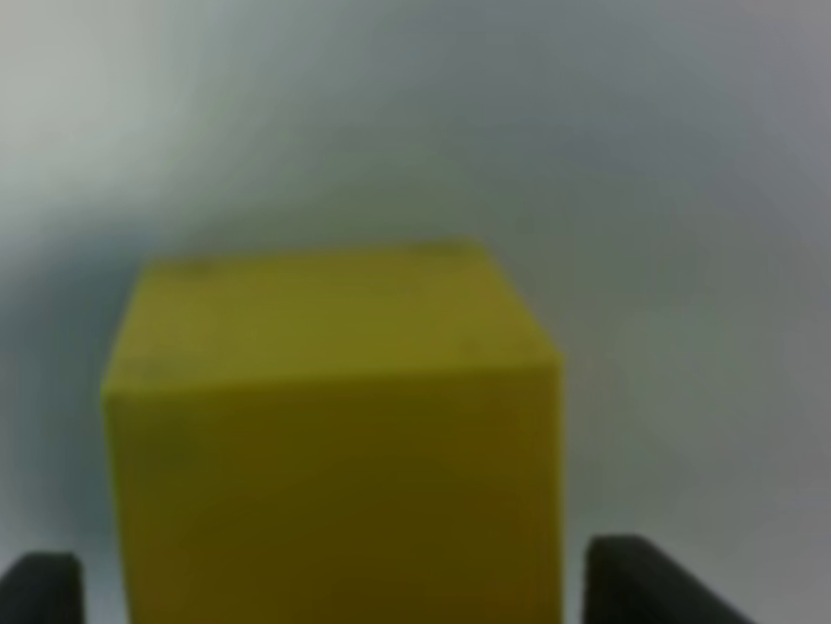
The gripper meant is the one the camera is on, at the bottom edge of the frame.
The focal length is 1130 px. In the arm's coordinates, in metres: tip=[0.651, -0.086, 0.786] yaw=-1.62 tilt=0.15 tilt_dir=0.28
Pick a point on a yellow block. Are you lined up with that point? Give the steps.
Yellow block: pixel (332, 472)
Where the gripper would land: (305, 606)
Gap right in the picture ~ 0.002 m
Gap up in the picture ~ 0.022 m
Picture right, in the arm's axes = (cos(yaw), sin(yaw)) = (cos(-1.62), sin(-1.62)) = (-0.049, -0.999)
Picture up, in the arm's axes = (-sin(yaw), cos(yaw)) = (0.999, -0.049)
Move = gap right * picture right + gap up * picture up = 0.002 * (-0.049, -0.999) + 0.022 * (0.999, -0.049) = (0.022, -0.003) m
Target = tip + move = (0.651, -0.086) + (0.022, -0.003) = (0.673, -0.089) m
Length of the move = sqrt(0.022**2 + (-0.003)**2) = 0.022 m
Lined up (within 0.02 m)? 0.022 >= 0.02, so no
